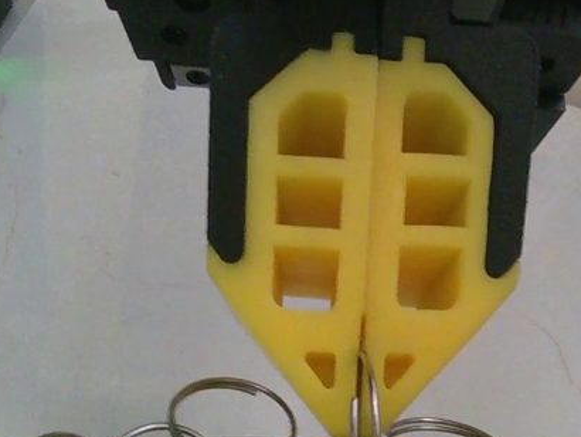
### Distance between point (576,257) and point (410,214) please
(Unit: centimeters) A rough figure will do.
43 centimeters

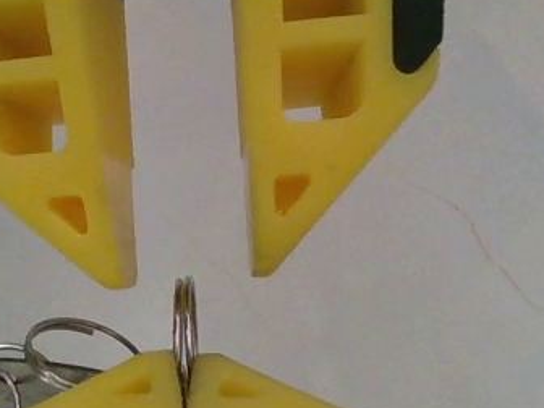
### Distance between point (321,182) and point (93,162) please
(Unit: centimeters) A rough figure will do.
3 centimeters

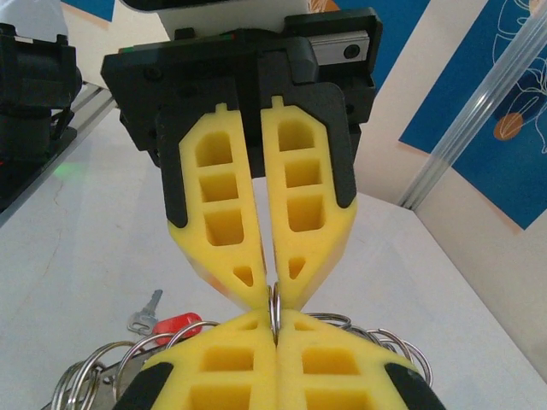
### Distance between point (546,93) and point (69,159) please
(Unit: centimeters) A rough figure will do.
83 centimeters

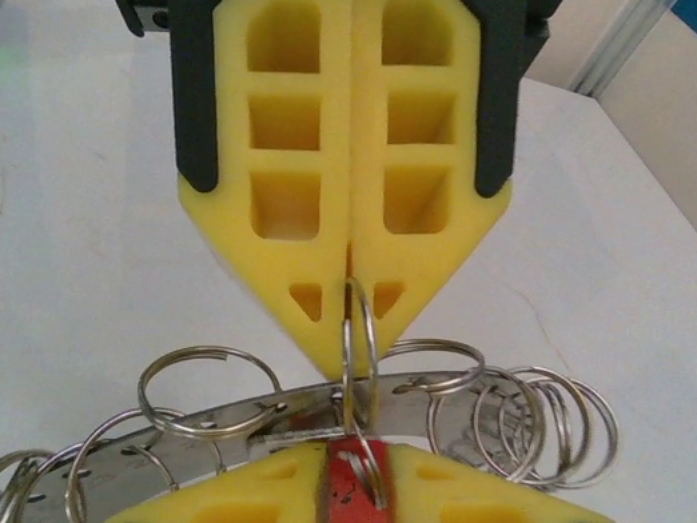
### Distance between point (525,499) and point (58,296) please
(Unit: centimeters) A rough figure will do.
27 centimeters

